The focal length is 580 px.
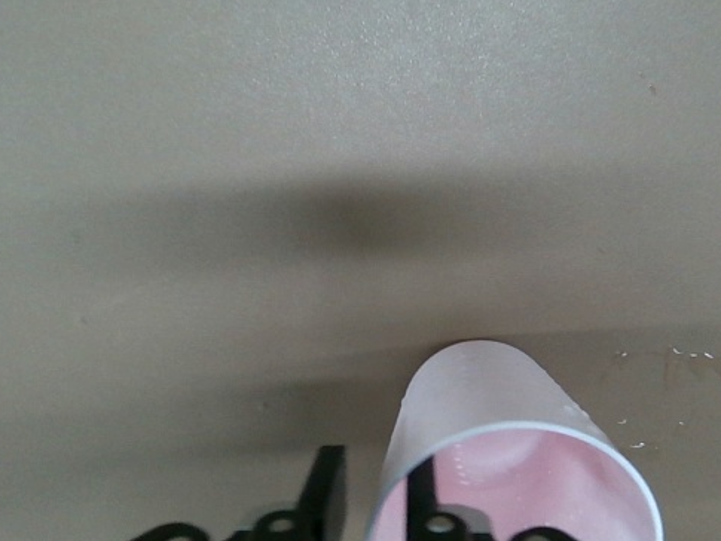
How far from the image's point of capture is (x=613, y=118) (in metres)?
0.191

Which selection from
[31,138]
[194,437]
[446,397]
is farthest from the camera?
[194,437]

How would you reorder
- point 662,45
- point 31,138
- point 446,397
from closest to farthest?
point 446,397
point 662,45
point 31,138

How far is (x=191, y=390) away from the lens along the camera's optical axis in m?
0.224

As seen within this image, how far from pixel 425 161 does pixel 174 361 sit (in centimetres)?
11.9

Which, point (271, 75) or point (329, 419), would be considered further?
point (329, 419)

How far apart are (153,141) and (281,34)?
5.7cm

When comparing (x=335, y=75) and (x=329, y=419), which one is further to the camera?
(x=329, y=419)

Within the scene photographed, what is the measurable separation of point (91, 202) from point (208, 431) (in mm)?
95

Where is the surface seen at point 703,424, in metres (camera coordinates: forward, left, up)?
(0.217, -0.136, -0.061)

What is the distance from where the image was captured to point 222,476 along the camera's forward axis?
23.3cm

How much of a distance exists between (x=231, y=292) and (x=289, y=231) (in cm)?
3.1

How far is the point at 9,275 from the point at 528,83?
19.6 cm

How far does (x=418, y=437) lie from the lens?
0.473 feet

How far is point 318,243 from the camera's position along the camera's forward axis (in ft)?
0.682

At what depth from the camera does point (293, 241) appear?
208 millimetres

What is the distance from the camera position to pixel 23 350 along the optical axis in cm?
22.4

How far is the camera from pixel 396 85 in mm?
193

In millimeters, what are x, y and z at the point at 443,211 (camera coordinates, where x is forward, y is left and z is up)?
(202, -30, 21)

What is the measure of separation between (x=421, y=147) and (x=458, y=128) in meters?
0.014

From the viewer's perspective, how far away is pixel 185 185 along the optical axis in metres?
0.205

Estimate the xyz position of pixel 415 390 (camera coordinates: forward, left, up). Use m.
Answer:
(0.191, -0.018, -0.040)
